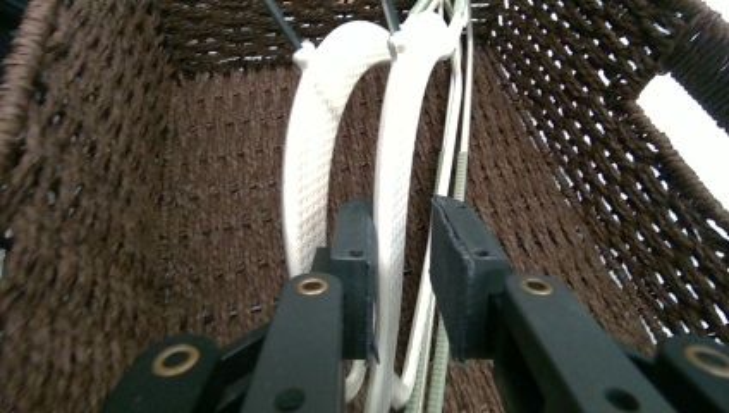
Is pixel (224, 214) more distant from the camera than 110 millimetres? yes
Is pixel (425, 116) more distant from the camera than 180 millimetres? yes
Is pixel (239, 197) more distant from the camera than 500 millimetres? no
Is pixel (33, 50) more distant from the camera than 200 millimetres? no
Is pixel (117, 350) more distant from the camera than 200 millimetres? no
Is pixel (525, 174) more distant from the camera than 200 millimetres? yes
